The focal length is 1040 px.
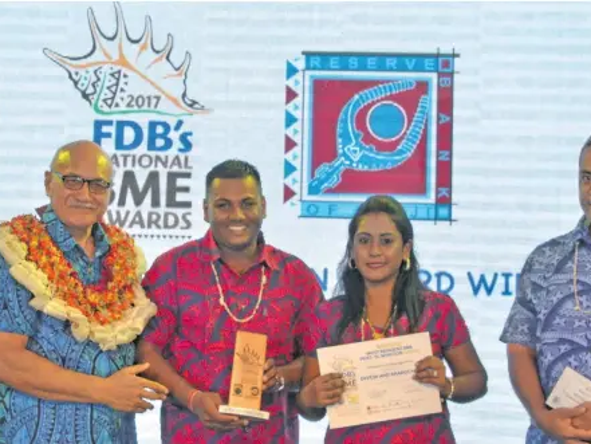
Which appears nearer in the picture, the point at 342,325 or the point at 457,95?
the point at 342,325

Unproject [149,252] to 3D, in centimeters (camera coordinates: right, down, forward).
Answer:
(-72, 15, 510)

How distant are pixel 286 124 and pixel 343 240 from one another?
0.63 meters

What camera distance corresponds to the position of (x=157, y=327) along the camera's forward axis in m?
3.81

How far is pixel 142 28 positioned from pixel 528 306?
242 cm

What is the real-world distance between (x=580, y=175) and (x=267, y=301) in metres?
1.20

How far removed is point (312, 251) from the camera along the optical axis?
16.7 ft

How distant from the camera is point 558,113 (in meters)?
5.11

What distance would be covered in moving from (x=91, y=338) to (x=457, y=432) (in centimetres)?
226

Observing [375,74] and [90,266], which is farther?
[375,74]

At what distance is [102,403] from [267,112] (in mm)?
2087

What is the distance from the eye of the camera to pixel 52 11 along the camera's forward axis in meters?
5.11

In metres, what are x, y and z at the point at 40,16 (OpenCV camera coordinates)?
(-1.26, -1.02, 5.11)

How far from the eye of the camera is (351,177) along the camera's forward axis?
16.6 feet

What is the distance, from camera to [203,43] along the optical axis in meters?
5.11

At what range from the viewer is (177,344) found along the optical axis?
3838 millimetres

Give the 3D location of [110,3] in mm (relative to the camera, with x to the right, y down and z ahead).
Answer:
(-912, -1078, 5101)

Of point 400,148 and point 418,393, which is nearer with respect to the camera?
point 418,393

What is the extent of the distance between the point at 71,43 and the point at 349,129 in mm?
1435

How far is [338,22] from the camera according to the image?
5.11 meters

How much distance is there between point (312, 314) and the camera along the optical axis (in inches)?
149
